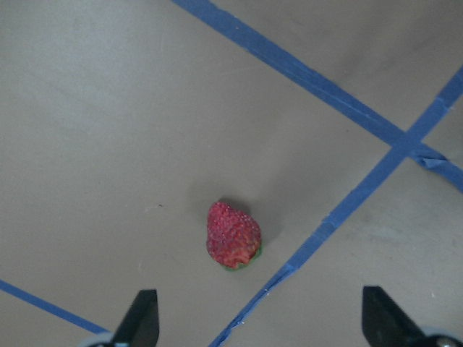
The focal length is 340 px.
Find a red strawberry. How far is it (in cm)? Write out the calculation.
Position in the image: (234, 233)
Edge pixels: (208, 226), (257, 250)
Size in the image = √((257 - 208)² + (250 - 226)²) = 55 px
Physical size ≈ 3.1 cm
Depth = focal length · physical size / size in the image = 340 · 3.1 / 55 = 19.2 cm
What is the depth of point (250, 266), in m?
0.222
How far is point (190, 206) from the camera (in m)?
0.205
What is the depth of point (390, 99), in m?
0.168
